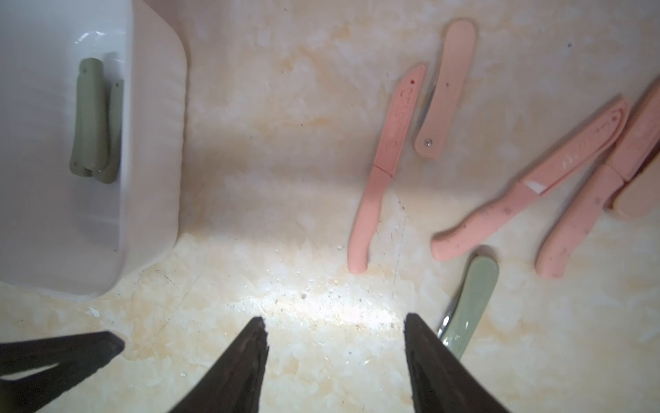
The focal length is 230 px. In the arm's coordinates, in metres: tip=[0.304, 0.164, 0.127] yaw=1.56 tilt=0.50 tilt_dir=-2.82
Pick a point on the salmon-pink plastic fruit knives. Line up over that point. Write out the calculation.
Salmon-pink plastic fruit knives: at (386, 161)
Going straight down, the gripper lands at: (353, 266)
Offset right in the image ≈ 0.027 m
Offset up in the image ≈ 0.085 m
Image right, in the arm's axes = (cos(yaw), sin(yaw)) = (cos(1.56), sin(1.56)) = (0.011, 1.000)
Image up, in the arm's axes = (-sin(yaw), cos(yaw)) = (-1.000, 0.011)
Move = offset right × image right + offset up × image up = 0.027 × (0.011, 1.000) + 0.085 × (-1.000, 0.011) = (-0.085, 0.028) m
Target = tip + move = (0.304, 0.164) + (-0.085, 0.028) = (0.219, 0.192) m
Length of the move = √((-0.085)² + 0.028²) = 0.089 m
Lined up already (within 0.02 m)? 0.089 ≥ 0.02, so no
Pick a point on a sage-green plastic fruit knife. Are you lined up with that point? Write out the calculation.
Sage-green plastic fruit knife: at (471, 297)
Going straight down, the gripper lands at: (353, 266)
Offset right in the image ≈ 0.097 m
Offset up in the image ≈ -0.021 m
Image right, in the arm's axes = (cos(yaw), sin(yaw)) = (cos(1.56), sin(1.56)) = (0.011, 1.000)
Image up, in the arm's axes = (-sin(yaw), cos(yaw)) = (-1.000, 0.011)
Move = offset right × image right + offset up × image up = 0.097 × (0.011, 1.000) + (-0.021) × (-1.000, 0.011) = (0.022, 0.097) m
Target = tip + move = (0.304, 0.164) + (0.022, 0.097) = (0.326, 0.261) m
Length of the move = √(0.022² + 0.097²) = 0.099 m
Lined up (within 0.02 m)? 0.099 ≥ 0.02, so no
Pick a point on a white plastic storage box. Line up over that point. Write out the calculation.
White plastic storage box: at (153, 143)
Going straight down, the gripper lands at: (353, 266)
Offset right in the image ≈ -0.163 m
Offset up in the image ≈ 0.096 m
Image right, in the arm's axes = (cos(yaw), sin(yaw)) = (cos(1.56), sin(1.56)) = (0.011, 1.000)
Image up, in the arm's axes = (-sin(yaw), cos(yaw)) = (-1.000, 0.011)
Move = offset right × image right + offset up × image up = -0.163 × (0.011, 1.000) + 0.096 × (-1.000, 0.011) = (-0.098, -0.162) m
Target = tip + move = (0.304, 0.164) + (-0.098, -0.162) = (0.206, 0.002) m
Length of the move = √((-0.098)² + (-0.162)²) = 0.189 m
Lined up already (within 0.02 m)? 0.189 ≥ 0.02, so no
